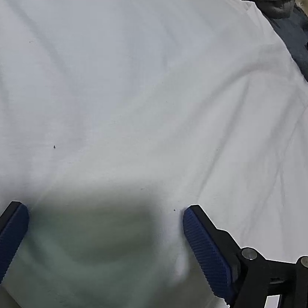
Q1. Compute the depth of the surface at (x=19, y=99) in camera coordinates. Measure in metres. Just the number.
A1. 0.108

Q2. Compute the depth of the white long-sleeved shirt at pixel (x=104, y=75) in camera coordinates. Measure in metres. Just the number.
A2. 0.141

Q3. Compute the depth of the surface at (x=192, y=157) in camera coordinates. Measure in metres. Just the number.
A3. 0.148

